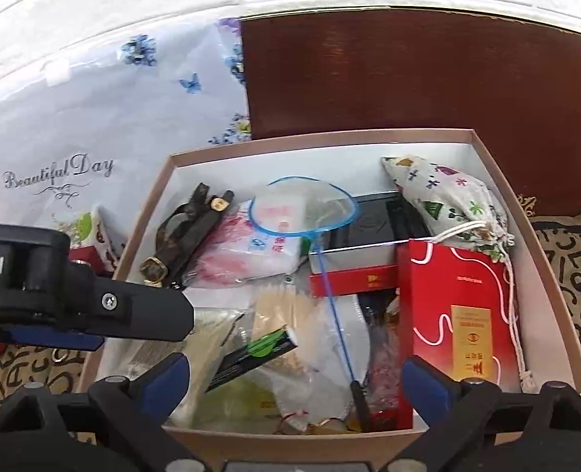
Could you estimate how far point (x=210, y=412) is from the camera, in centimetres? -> The camera is 21.1 centimetres from point (x=210, y=412).
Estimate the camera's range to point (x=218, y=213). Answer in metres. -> Somewhere near 0.315 metres.
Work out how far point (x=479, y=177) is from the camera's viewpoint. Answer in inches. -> 11.8 inches, roughly.
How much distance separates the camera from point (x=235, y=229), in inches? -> Estimated at 11.9 inches.
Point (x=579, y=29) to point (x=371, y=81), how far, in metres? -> Best guess: 0.265 metres.
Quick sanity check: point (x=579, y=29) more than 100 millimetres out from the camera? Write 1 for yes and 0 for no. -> 1
